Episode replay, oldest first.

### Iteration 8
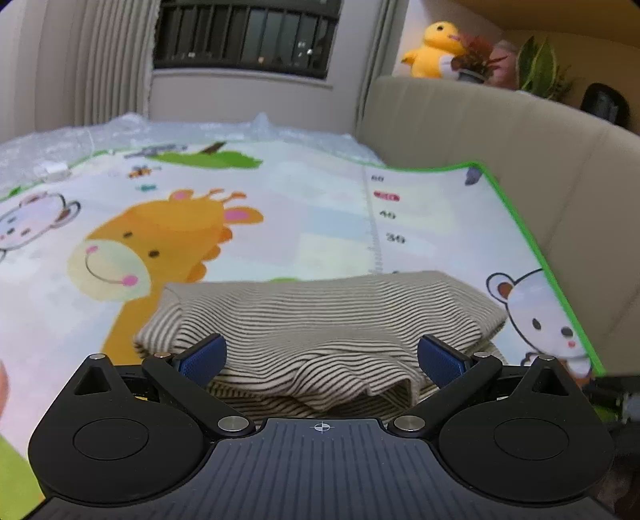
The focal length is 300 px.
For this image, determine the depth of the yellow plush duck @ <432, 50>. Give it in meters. about 0.92 m

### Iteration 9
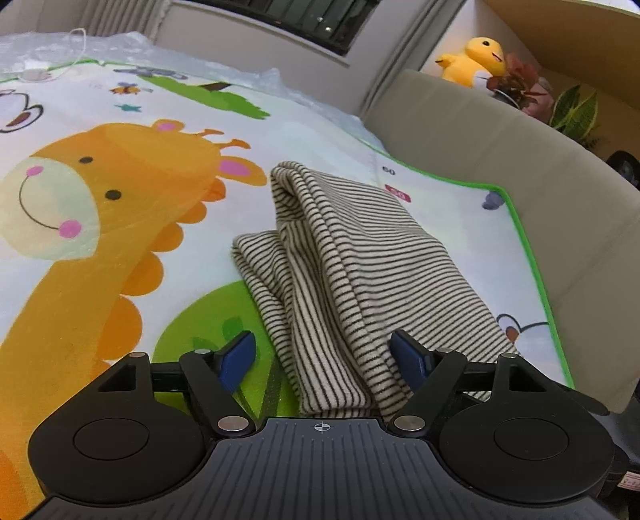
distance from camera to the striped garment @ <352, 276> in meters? about 0.14 m
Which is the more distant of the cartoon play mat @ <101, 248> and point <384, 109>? point <384, 109>
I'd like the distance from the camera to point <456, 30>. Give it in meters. about 0.89 m

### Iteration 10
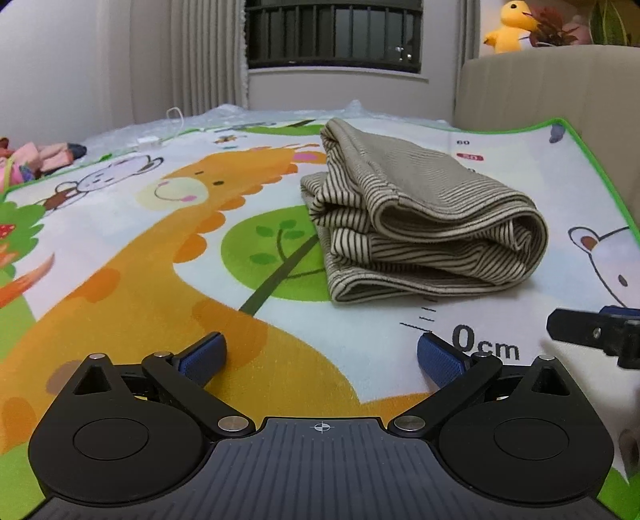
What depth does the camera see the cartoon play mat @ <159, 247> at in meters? about 0.22 m
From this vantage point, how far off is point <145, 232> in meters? about 0.25 m
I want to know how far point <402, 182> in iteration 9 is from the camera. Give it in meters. about 0.59 m

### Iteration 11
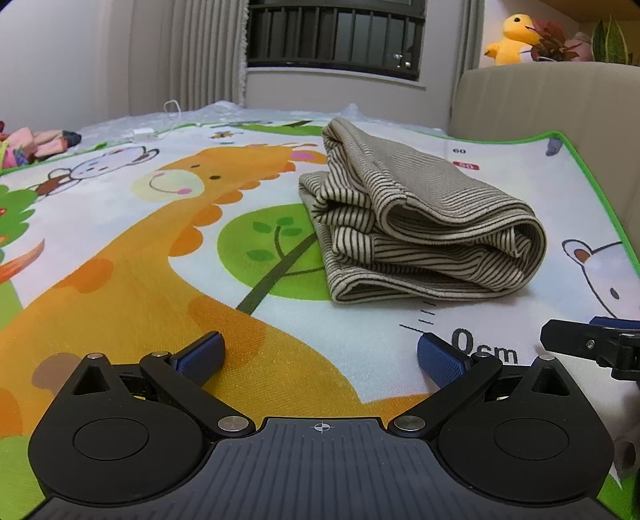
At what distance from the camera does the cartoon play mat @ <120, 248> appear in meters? about 0.20 m
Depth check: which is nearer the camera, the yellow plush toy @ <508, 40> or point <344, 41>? the yellow plush toy @ <508, 40>
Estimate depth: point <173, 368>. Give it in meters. about 0.08 m
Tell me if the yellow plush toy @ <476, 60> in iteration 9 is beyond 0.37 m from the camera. yes
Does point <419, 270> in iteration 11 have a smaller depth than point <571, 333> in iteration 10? no
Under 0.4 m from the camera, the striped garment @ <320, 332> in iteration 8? yes
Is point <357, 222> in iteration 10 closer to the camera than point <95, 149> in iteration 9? yes
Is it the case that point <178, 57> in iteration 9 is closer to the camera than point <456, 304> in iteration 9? no
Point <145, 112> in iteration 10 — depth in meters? about 1.66 m
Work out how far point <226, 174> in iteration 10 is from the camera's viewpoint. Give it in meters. about 0.38 m
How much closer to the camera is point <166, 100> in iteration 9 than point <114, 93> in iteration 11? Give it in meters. 0.95 m
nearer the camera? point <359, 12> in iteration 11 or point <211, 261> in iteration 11 point <211, 261> in iteration 11
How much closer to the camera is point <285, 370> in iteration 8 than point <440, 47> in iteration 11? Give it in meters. 1.36 m
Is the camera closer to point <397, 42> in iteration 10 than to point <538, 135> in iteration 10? no
